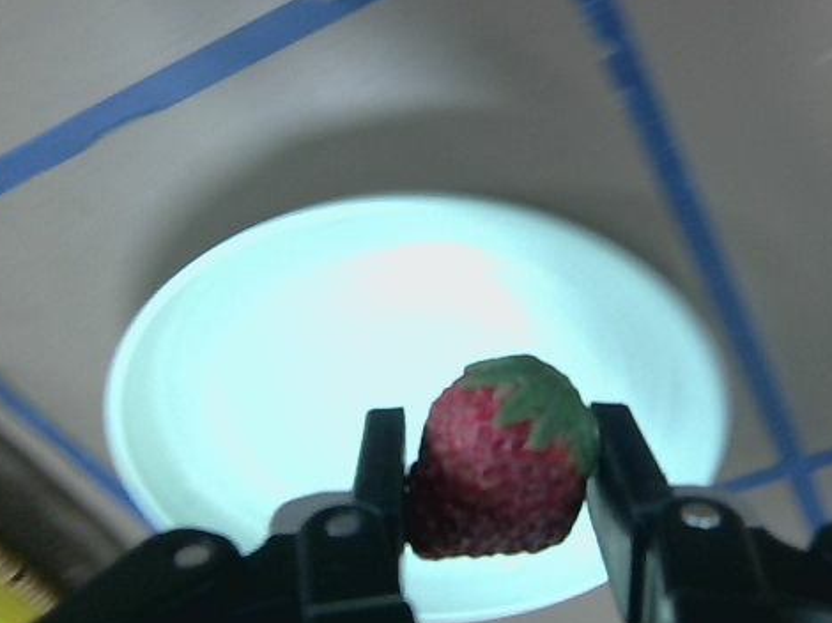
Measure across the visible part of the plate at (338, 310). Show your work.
Actual size ≈ 17.8 cm
Opposite edges: (106, 404), (694, 316)
Size in pixels = √((694 - 106)² + (404 - 316)²) = 595 px
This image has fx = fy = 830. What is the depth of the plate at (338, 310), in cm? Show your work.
Distance = focal length × actual size / size in pixels = 830 × 17.8 / 595 = 24.8 cm
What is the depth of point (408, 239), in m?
0.24
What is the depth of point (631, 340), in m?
0.26
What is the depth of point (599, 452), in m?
0.14
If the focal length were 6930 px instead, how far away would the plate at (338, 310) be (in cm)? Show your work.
Distance = focal length × actual size / size in pixels = 6930 × 17.8 / 595 = 207.3 cm
